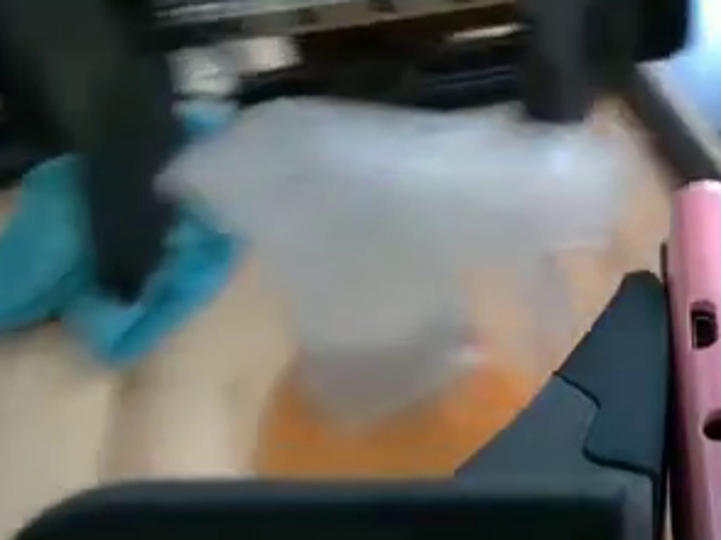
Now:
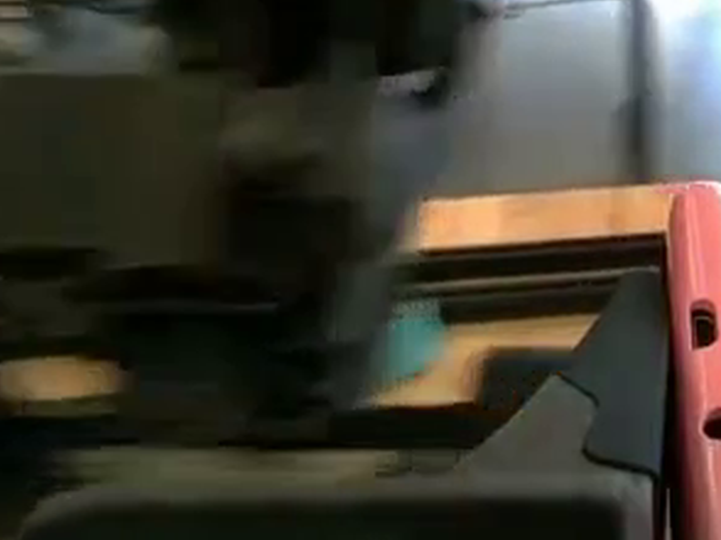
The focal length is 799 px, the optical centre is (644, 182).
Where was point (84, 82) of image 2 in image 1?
moved
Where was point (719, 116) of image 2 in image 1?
out of view
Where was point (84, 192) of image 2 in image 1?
moved
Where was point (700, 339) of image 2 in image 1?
on the gripper
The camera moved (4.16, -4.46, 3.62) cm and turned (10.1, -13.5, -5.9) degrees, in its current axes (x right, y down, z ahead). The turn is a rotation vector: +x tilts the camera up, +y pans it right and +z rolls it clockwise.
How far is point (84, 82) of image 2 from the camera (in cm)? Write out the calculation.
In image 1: it moved, so can't triangulate
Depth by eye ≈ 13.2 cm
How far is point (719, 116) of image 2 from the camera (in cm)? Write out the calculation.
In image 1: out of view, so can't triangulate
Depth by eye ≈ 278.0 cm
